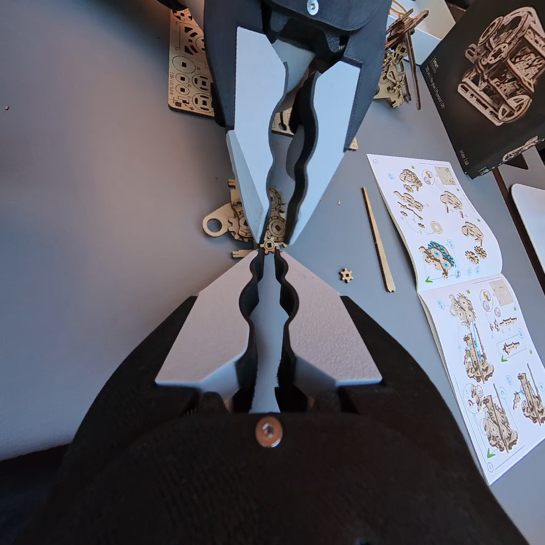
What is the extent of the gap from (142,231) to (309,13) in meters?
0.142

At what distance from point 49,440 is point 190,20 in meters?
0.325

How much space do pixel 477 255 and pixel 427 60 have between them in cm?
30.3

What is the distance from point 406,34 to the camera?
22.2 centimetres

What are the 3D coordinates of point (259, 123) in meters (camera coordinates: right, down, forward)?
(-0.007, -0.077, 0.118)

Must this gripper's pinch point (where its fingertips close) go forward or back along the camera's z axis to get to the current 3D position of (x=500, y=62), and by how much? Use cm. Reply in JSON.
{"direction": "forward", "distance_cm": 10.6}

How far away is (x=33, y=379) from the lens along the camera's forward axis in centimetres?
10.9

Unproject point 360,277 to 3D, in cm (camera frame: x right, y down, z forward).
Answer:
(7.4, 0.4, 19.4)

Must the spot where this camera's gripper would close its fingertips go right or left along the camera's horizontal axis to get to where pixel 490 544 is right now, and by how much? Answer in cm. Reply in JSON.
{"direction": "right", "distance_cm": 3.7}

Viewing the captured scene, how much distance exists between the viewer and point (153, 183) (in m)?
0.157

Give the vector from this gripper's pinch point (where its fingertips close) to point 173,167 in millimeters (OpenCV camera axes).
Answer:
(-70, -63, 12)

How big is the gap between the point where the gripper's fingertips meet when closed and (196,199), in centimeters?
6.7

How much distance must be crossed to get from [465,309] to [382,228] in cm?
11.2

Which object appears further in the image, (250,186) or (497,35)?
(497,35)

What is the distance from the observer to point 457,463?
0.159ft

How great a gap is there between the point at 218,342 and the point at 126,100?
0.196m

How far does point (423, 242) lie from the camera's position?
0.735 ft

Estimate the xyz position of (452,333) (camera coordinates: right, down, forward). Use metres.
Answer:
(0.164, 0.055, 0.207)

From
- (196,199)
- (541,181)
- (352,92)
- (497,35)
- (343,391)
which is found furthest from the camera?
(541,181)

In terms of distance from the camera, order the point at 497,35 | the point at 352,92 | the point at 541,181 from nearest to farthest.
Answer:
the point at 352,92 < the point at 497,35 < the point at 541,181

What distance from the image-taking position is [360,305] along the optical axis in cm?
18.6

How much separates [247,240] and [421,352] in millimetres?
173

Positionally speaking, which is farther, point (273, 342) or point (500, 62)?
point (500, 62)

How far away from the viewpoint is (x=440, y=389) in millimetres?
189

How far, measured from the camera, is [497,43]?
260 mm

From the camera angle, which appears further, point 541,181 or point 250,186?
point 541,181

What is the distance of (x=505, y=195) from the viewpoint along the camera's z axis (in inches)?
12.77
